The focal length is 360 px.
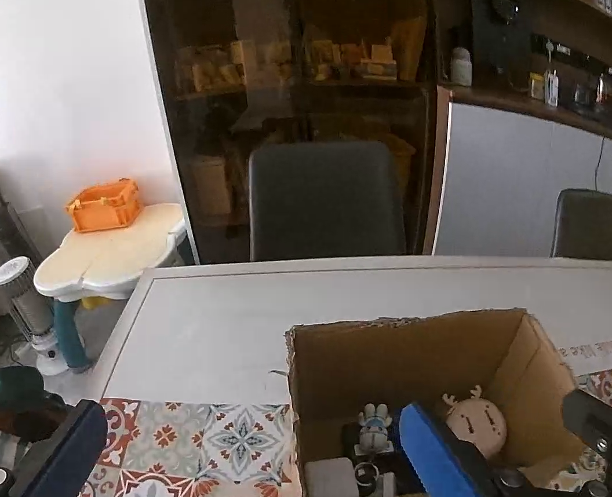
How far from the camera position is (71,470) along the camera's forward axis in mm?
67

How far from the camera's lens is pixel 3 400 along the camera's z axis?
0.996 ft

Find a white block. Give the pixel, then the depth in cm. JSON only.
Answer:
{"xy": [330, 478], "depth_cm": 25.3}

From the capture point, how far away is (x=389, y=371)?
318 millimetres

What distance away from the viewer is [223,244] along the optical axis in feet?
4.345

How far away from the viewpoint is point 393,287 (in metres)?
0.567

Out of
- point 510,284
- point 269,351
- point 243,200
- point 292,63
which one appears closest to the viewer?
point 269,351

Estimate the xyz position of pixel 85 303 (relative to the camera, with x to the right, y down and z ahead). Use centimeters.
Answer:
(-83.4, 18.8, 115.6)

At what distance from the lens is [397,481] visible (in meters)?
0.271

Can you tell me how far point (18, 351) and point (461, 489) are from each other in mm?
2008

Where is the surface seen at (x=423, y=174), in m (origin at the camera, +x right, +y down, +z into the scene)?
(0.409, -0.262, 1.175)

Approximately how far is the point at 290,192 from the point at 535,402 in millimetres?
721

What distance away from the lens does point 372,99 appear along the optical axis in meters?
1.121

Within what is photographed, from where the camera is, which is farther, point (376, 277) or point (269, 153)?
point (269, 153)

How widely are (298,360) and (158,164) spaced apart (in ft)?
4.482

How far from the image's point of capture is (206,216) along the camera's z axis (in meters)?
1.275

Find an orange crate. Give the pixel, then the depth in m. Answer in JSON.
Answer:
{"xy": [104, 205], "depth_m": 1.264}

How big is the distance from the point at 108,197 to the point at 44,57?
76.5 cm

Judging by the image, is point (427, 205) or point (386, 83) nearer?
point (386, 83)
